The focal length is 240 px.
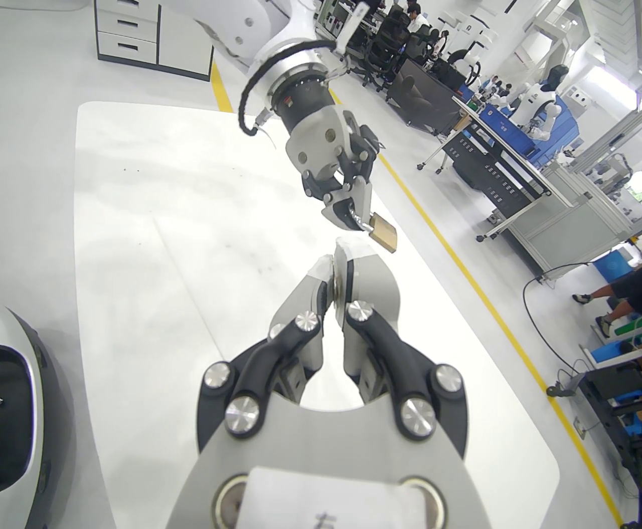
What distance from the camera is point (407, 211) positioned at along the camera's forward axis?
2159mm

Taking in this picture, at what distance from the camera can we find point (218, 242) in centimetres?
37.0

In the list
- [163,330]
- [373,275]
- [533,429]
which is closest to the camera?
[373,275]

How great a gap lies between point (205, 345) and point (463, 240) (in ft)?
8.316

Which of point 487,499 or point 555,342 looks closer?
point 487,499

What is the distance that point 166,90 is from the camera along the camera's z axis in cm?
178.6

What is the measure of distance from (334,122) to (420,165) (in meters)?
3.131

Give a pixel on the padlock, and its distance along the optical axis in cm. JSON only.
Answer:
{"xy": [384, 233], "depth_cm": 25.5}

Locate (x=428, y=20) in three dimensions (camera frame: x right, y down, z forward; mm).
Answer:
(2136, -4713, 4469)

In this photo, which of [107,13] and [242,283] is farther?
[107,13]

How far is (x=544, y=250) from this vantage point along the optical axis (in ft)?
8.127

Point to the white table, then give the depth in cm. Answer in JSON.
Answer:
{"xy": [150, 200], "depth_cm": 36.2}

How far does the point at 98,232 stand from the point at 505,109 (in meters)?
4.088

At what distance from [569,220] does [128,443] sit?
11.332 ft

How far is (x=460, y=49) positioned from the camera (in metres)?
3.789

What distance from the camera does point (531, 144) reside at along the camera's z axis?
2.040 metres

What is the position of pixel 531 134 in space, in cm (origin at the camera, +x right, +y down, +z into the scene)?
(236.2, -134.6, 253.6)

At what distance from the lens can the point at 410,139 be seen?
3.615 meters

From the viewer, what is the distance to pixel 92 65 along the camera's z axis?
1592mm

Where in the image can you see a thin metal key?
(333, 286)
